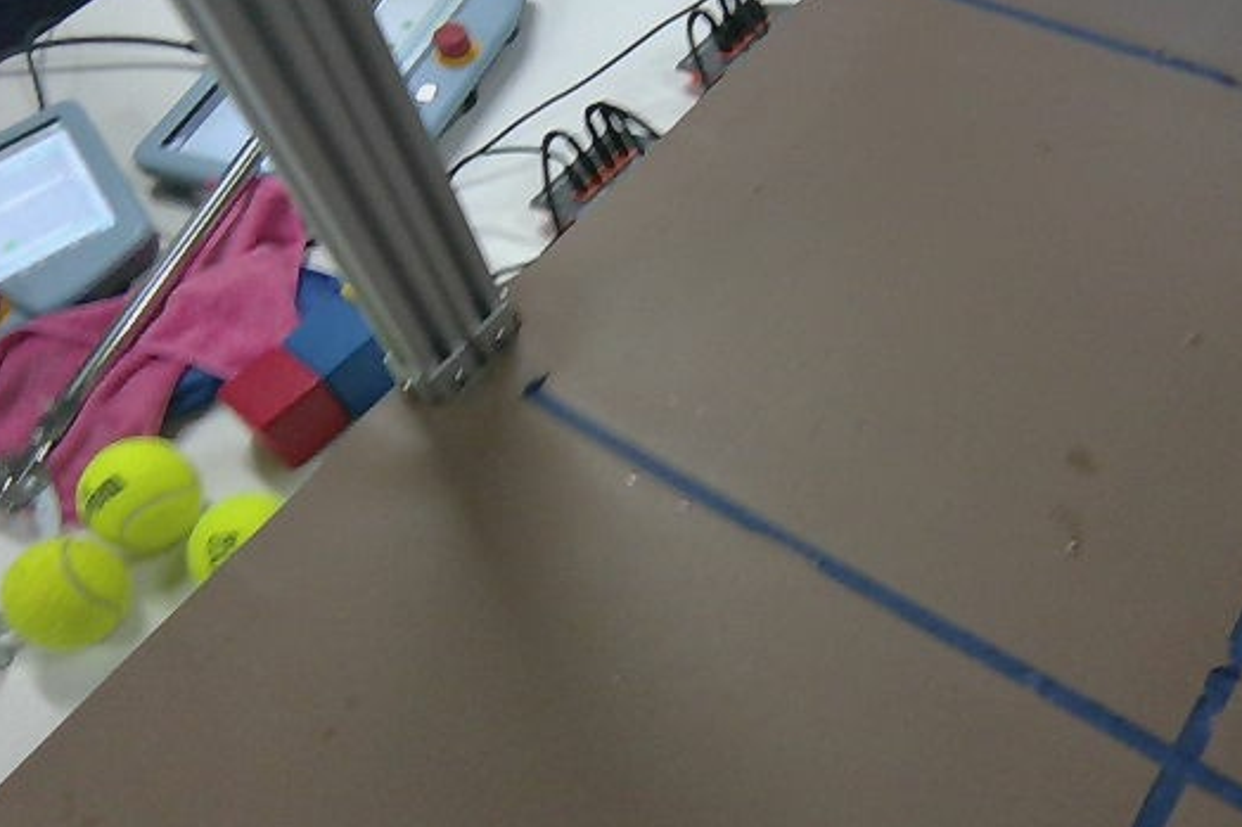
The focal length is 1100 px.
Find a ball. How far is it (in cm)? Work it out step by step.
Pixel: (136, 491)
Opposite edges: (98, 453), (182, 536)
Size in the image = √((182 - 98)² + (536 - 453)²) = 118 px
True size ≈ 6.8 cm
Depth = focal length × true size / size in the image = 1100 × 6.8 / 118 = 63.4 cm
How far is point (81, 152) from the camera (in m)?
0.87
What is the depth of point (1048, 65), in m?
0.67
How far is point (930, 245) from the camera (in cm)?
59.5
